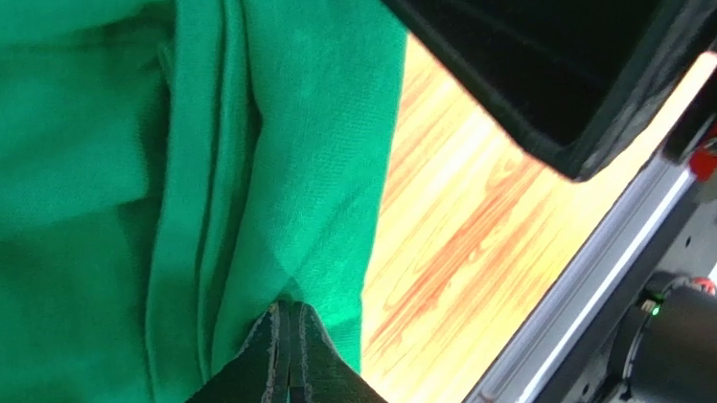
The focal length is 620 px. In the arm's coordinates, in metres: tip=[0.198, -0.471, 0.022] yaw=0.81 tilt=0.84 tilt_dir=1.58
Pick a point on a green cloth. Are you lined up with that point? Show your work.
Green cloth: at (34, 103)
Going straight down, the gripper lands at: (267, 309)
Offset right in the image: about -0.052 m
Offset up in the image: about 0.054 m
Image right, in the arm's axes = (cos(yaw), sin(yaw)) = (cos(0.81), sin(0.81)) = (0.689, 0.724)
Image up, in the arm's axes = (-sin(yaw), cos(yaw)) = (-0.724, 0.689)
Move = offset right * image right + offset up * image up = -0.052 * (0.689, 0.724) + 0.054 * (-0.724, 0.689) = (-0.075, 0.000) m
New position = tip + move = (0.198, -0.471) + (-0.075, 0.000) = (0.123, -0.471) m
Length of the move = sqrt((-0.075)^2 + 0.000^2) = 0.075 m
Lined up (within 0.02 m)? 0.075 >= 0.02, so no
